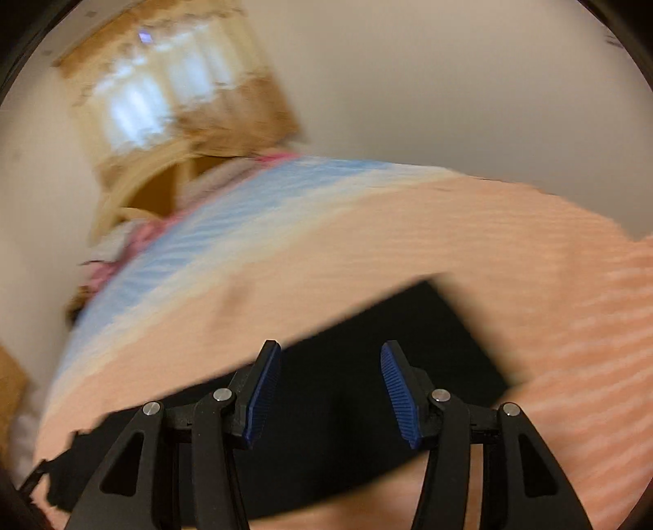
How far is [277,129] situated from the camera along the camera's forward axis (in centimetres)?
150.6

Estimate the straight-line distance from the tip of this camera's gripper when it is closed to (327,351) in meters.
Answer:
0.065

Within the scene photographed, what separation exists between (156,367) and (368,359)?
0.952 feet

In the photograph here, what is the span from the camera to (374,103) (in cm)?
129.2

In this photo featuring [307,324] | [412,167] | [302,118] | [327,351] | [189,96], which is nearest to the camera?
[327,351]

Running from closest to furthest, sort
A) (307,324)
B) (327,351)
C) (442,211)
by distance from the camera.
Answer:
1. (327,351)
2. (307,324)
3. (442,211)

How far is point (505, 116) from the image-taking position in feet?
2.117

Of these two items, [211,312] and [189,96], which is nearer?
[211,312]

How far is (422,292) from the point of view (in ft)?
0.668

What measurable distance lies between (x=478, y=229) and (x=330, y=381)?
224 mm

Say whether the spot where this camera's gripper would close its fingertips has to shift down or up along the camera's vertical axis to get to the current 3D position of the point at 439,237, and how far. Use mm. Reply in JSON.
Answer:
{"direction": "up", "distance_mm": 84}

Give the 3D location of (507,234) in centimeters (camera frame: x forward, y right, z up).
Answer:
(22.0, 19.7, 5.1)

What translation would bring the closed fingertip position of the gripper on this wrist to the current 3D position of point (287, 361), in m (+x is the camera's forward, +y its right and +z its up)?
(0.068, -0.034, -0.029)

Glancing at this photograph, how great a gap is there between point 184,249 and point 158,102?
1.438 m

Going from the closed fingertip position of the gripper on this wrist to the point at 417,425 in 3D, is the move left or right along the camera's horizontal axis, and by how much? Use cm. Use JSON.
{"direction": "right", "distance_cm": 2.7}

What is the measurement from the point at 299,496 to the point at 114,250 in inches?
59.45

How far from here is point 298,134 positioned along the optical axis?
1.627 m

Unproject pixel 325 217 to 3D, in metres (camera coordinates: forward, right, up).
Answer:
(0.417, -0.005, 0.107)

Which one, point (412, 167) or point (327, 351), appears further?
point (412, 167)

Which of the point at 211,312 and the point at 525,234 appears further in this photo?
the point at 211,312

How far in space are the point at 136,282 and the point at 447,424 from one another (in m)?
0.924

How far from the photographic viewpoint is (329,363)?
18.1 cm

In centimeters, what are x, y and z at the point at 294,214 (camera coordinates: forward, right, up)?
(49.4, -6.7, 13.5)

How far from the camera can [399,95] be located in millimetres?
1070

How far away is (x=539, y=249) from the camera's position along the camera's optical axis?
0.188 m

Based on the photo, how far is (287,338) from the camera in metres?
0.219

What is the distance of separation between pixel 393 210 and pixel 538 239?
20.6cm
